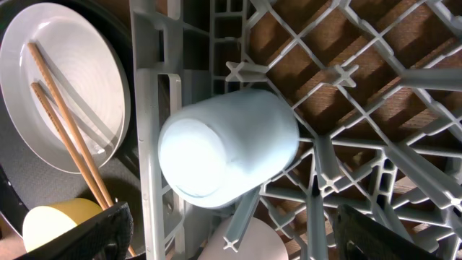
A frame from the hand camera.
gripper-frame vertical shift to the dishwasher rack at (147,108) (cm; positive means up)	2.5
range to the blue cup at (227,151) from gripper tips (cm)	3.4
the dishwasher rack at (147,108) depth from viewpoint (cm)	13.7
the dishwasher rack at (147,108) lateral offset (cm; count right as positive)	-4.8
